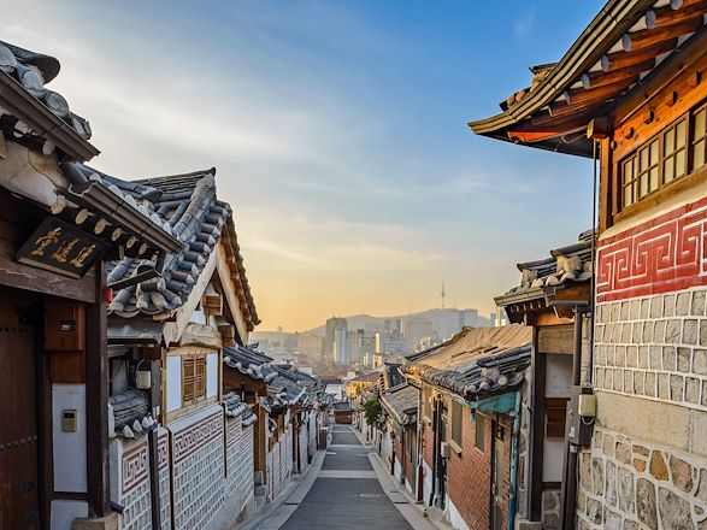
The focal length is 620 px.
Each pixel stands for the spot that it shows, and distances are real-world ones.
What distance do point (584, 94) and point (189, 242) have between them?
269 inches

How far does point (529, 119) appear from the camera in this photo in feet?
21.0

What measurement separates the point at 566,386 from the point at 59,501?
7.19 metres

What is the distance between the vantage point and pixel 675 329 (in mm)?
5200

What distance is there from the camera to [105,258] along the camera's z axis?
7.07 metres

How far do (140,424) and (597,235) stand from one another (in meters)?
6.23

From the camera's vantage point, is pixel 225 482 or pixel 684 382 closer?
pixel 684 382

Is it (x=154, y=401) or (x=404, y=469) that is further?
(x=404, y=469)

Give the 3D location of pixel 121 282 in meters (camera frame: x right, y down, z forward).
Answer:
(-3.01, 0.23, 7.92)

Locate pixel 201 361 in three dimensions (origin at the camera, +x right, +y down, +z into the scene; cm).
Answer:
(-298, 190, 1202)

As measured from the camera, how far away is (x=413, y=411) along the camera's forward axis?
2516cm

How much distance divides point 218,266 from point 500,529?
288 inches

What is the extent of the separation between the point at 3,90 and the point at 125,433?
17.1 ft

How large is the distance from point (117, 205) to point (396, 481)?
2595 centimetres

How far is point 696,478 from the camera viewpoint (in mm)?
4754

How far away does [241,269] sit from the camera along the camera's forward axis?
1330cm

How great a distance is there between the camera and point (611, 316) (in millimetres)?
6576

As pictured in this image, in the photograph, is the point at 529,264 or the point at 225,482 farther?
the point at 225,482

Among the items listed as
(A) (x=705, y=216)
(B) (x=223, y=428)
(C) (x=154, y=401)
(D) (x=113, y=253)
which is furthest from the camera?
(B) (x=223, y=428)

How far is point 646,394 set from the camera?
569cm

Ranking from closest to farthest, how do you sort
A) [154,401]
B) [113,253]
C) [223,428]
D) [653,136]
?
[653,136], [113,253], [154,401], [223,428]

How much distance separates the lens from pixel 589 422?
6.90 metres

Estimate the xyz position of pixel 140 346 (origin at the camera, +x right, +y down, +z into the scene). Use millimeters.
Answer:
(-3053, 1165, 8757)
